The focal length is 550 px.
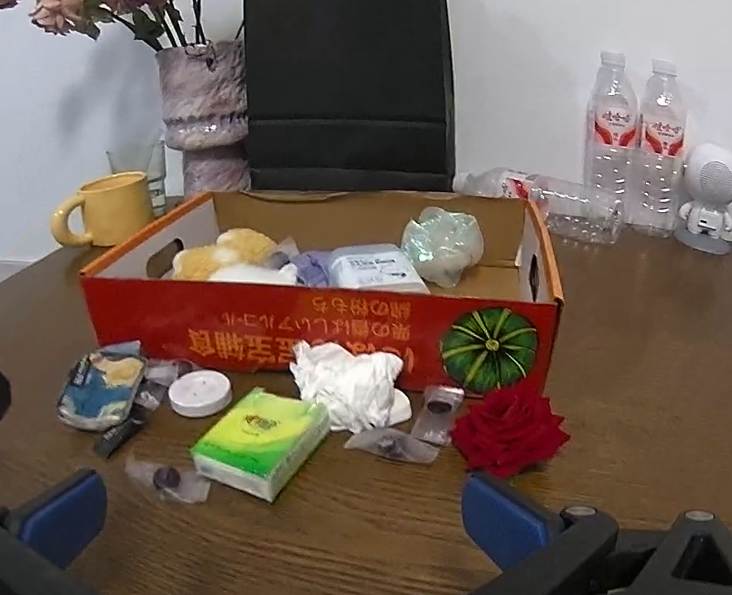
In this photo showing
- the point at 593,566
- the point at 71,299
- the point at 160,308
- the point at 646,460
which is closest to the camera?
the point at 593,566

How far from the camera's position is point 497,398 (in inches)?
11.42

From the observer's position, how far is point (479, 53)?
675 mm

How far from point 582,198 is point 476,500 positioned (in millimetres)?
558

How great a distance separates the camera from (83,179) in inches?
37.03

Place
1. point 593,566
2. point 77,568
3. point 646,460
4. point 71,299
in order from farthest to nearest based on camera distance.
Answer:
1. point 71,299
2. point 646,460
3. point 77,568
4. point 593,566

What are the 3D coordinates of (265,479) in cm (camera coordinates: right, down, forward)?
(-4.8, 8.9, 25.6)

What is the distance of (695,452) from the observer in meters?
0.288

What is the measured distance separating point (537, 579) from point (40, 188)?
1.179 metres

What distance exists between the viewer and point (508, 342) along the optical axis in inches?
12.53

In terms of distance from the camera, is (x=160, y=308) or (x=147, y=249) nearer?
(x=160, y=308)

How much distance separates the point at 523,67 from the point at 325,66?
0.856 ft

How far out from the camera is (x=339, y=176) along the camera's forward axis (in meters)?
0.677

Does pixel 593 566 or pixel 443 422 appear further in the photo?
pixel 443 422

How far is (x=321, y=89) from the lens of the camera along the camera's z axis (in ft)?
2.102

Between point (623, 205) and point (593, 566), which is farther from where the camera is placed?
point (623, 205)

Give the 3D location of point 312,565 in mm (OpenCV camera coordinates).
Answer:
(-22, 122, 229)

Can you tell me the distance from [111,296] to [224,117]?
414 mm

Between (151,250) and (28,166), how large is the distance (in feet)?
2.502

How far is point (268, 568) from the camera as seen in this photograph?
226mm

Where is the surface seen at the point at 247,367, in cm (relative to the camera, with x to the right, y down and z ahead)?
(-8.1, 4.8, 36.8)

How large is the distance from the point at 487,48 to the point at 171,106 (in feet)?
1.425

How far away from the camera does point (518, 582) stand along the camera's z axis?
0.222 feet
